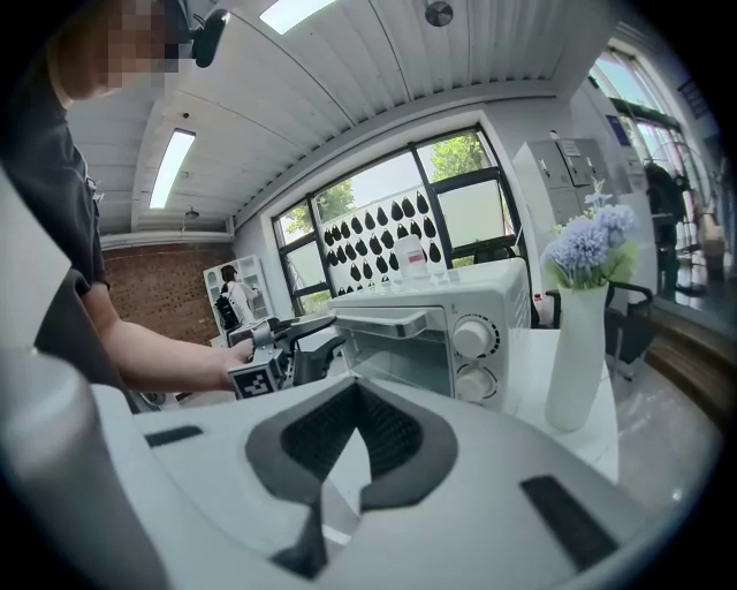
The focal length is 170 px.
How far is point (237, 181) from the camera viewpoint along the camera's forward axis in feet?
6.656

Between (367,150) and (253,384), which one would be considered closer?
(253,384)

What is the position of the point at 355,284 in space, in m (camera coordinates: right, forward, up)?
(-0.088, 2.589, 0.137)

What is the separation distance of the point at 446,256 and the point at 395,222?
777 mm

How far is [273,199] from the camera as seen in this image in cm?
258.8

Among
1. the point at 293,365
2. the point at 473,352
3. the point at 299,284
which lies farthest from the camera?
the point at 299,284

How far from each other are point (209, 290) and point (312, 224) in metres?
2.170

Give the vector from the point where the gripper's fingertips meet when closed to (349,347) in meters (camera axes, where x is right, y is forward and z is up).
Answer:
(-0.027, 0.387, -0.105)

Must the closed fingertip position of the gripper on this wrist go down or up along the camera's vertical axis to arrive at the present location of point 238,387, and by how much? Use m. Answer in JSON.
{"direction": "down", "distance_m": 0.068}

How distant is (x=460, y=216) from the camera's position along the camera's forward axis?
6.096 ft

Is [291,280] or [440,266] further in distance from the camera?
[291,280]

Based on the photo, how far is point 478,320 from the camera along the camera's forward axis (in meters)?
0.165

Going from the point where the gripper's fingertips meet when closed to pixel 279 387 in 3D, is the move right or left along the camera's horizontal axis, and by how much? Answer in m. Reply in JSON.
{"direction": "left", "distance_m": 0.101}

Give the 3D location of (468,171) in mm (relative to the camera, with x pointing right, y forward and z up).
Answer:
(1313, 1683, 1500)

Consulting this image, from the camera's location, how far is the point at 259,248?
9.527 ft

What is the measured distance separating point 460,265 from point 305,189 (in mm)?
2503

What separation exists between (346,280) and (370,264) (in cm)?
47.4

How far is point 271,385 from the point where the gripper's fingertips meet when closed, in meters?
0.152

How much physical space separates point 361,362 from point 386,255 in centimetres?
198.7

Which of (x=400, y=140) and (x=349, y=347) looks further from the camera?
(x=400, y=140)

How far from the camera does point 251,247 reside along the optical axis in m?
2.991

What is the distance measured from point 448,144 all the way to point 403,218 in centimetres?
117.1

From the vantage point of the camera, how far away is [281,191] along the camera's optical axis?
247.8 cm

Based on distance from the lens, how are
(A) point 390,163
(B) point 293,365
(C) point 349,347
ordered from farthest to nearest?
(A) point 390,163 → (C) point 349,347 → (B) point 293,365

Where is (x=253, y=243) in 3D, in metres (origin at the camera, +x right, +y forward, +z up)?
(-2.035, 2.949, 0.942)

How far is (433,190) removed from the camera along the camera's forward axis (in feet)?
6.132

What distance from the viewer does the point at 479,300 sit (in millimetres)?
160
